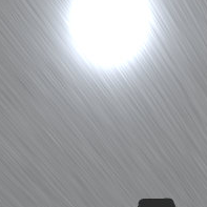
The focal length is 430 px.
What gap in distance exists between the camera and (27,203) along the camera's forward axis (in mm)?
223

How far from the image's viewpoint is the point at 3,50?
166 mm

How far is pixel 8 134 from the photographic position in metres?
0.19

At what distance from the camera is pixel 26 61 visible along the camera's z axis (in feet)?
0.55

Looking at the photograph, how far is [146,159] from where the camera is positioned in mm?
199

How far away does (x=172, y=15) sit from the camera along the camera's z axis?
154 mm

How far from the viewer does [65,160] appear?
0.663 ft
